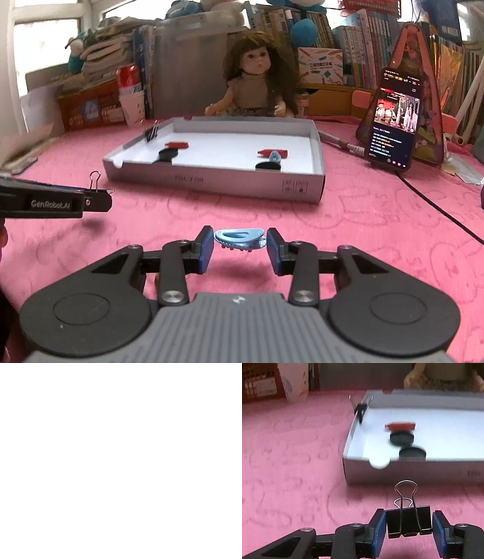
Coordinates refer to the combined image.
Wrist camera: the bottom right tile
farther target (the shallow grey box @ (460, 474), the black binder clip @ (409, 522)): shallow grey box
point (384, 383) depth from viewpoint (mm): 530
point-to-point distance point (369, 381)–point (384, 383) (mm): 38
z offset point (385, 524) from point (480, 549) (mm): 69
